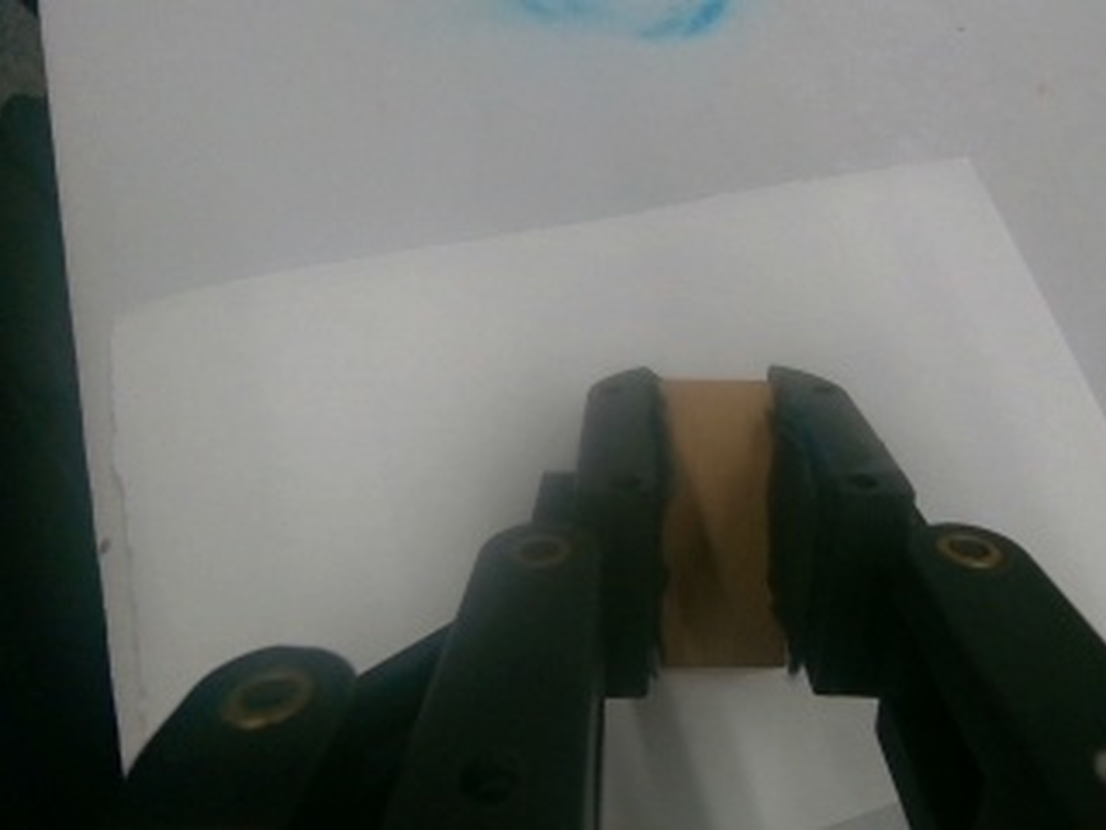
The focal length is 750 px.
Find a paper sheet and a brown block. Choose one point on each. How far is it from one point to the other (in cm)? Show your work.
Paper sheet: pixel (437, 416), depth ≈ 11.4 cm
Brown block: pixel (720, 520), depth ≈ 9.4 cm
Gap across the image ≈ 4.3 cm
Depth gap = 11.4 − 9.4 = 2.0 cm
Total distance = √(gap across the image² + depth gap²) = √(4.3² + 2.0²) = 4.7 cm
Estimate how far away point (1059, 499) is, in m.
0.12
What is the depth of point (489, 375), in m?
0.12
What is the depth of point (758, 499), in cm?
9.5
